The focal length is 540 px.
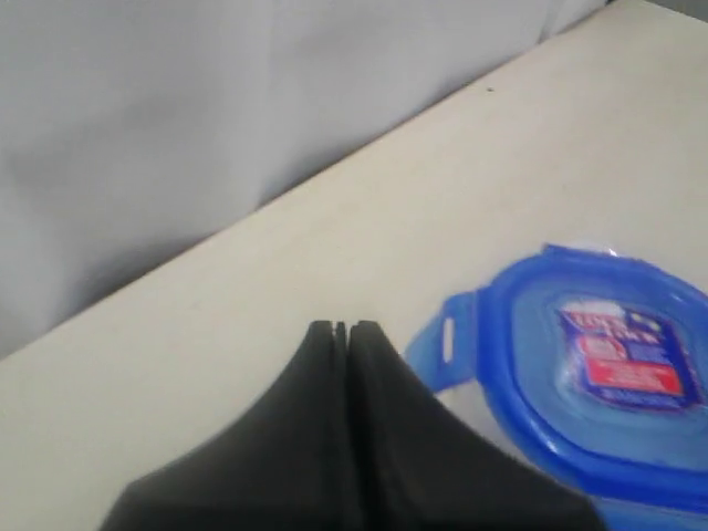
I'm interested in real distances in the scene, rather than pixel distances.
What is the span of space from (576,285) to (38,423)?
0.29m

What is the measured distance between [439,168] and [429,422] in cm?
44.2

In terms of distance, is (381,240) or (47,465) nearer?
(47,465)

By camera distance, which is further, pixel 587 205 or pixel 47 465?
pixel 587 205

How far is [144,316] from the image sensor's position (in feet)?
1.19

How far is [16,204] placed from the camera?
0.970ft

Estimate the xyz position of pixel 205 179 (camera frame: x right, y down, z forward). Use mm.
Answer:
(-105, -44, 391)

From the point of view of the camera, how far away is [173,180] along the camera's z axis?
370 millimetres

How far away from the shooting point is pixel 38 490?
0.929 ft

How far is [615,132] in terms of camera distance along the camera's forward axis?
1.874 feet

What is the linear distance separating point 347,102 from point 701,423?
0.38 meters

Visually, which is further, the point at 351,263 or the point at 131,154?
the point at 351,263

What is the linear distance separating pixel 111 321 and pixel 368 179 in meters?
0.24

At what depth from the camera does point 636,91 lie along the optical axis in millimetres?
639

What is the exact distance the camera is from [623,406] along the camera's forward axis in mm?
148

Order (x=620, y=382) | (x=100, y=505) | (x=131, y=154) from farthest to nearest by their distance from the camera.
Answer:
(x=131, y=154)
(x=100, y=505)
(x=620, y=382)

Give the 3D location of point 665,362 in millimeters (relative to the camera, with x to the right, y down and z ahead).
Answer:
(91, 35, 160)

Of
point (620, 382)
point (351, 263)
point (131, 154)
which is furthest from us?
point (351, 263)

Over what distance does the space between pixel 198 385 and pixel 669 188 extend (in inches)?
17.65

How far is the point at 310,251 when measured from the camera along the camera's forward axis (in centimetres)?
41.7

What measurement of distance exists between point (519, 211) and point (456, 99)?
0.18m

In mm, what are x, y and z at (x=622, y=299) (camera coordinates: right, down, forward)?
(88, 19, 178)

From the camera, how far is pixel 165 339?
13.91 inches
